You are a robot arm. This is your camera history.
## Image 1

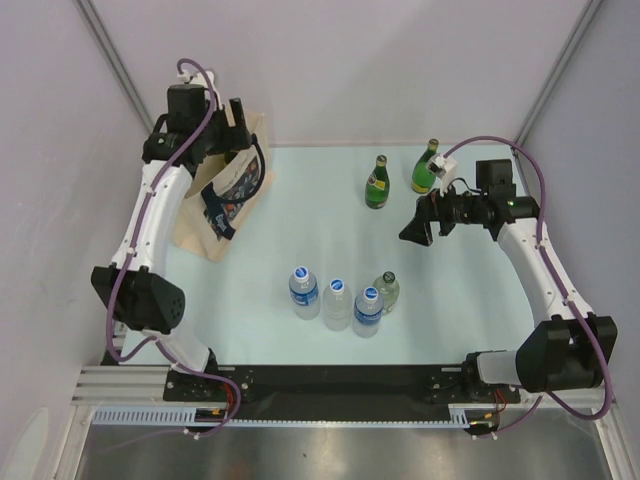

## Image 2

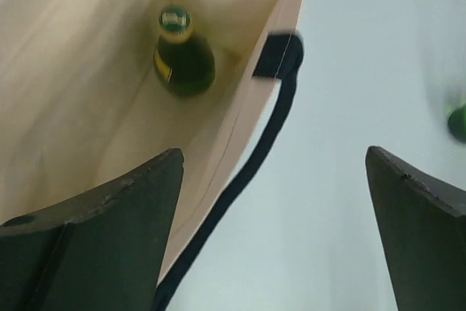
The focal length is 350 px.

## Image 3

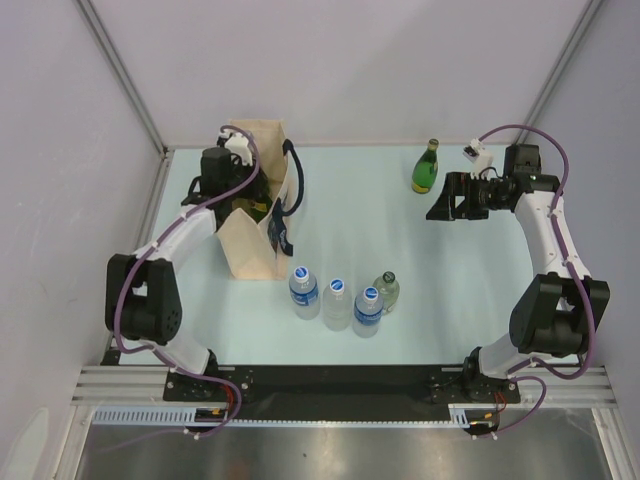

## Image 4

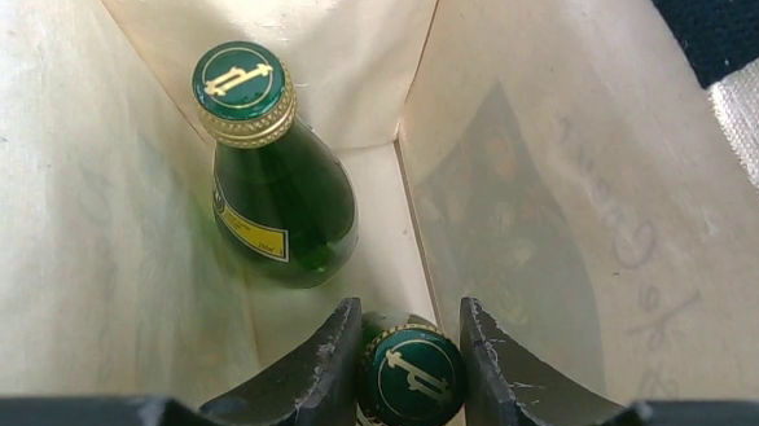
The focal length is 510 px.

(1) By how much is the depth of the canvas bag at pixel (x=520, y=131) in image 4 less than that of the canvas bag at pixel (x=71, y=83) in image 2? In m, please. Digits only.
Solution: 0.106
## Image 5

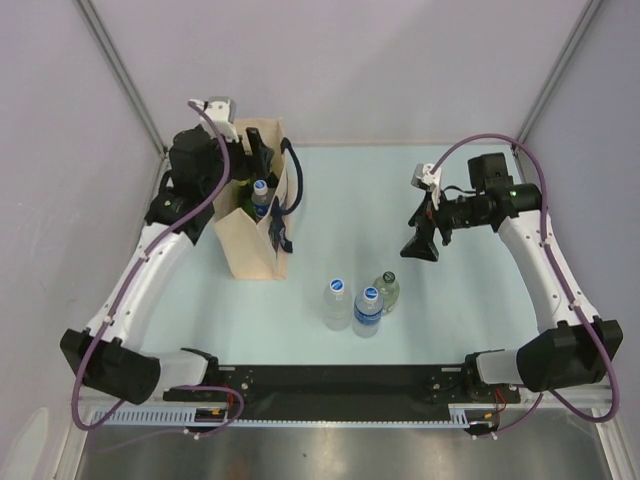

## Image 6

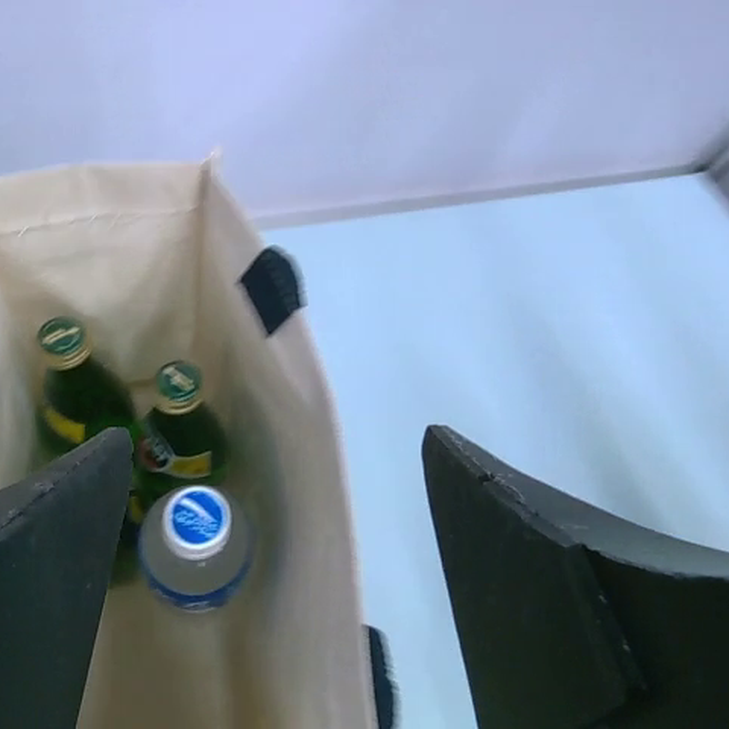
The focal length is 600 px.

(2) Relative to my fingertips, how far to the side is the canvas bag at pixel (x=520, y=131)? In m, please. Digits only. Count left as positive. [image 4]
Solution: -0.039
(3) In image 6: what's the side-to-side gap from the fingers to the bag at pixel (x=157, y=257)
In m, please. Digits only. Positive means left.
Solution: 0.071
